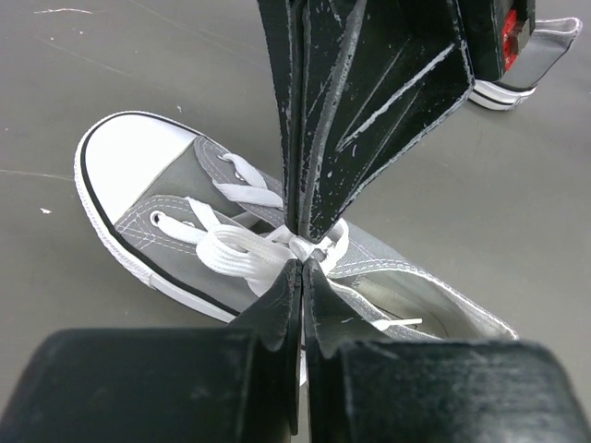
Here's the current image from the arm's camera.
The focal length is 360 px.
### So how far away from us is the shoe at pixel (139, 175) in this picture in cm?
about 19.5 centimeters

